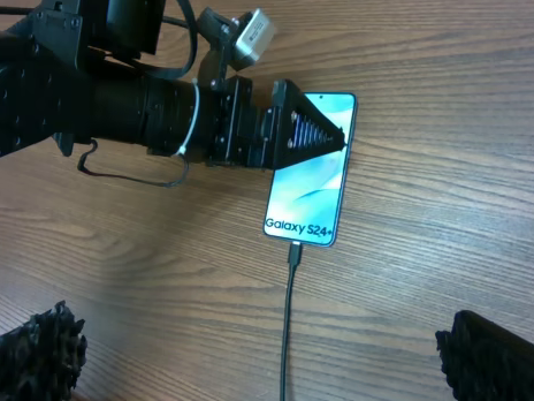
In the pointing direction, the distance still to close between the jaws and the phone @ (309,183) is 10.9 inches.
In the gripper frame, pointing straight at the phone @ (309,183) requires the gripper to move down.
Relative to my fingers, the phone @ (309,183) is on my right.
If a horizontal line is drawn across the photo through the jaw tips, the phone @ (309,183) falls above it.
